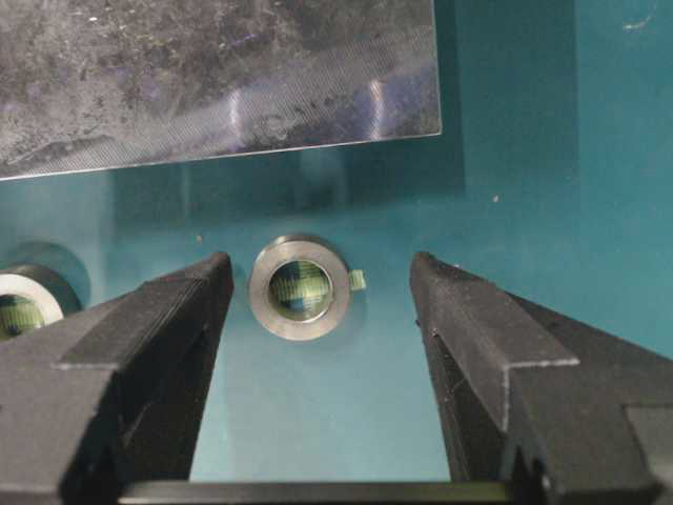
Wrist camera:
Q: What's the actual width across the silver washer at (292, 247) (meters)? Answer in JSON.
A: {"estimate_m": 0.025}
Q: the depth at the silver washer at (292, 247) (meters)? Answer in JSON.
A: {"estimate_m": 0.167}
